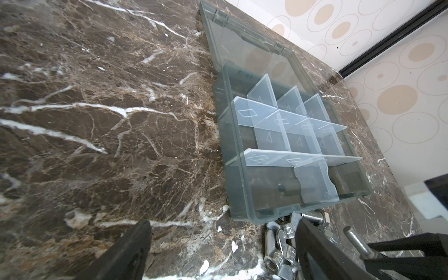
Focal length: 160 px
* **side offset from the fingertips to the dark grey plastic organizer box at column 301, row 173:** 136mm to the right
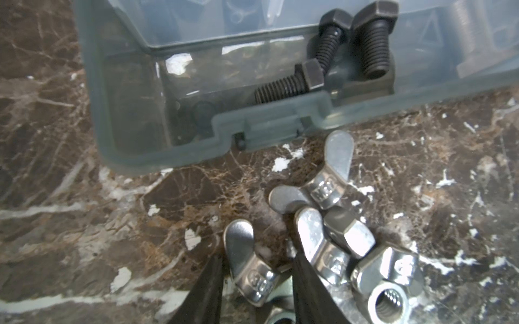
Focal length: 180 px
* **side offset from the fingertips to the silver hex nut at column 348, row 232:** 46mm to the right
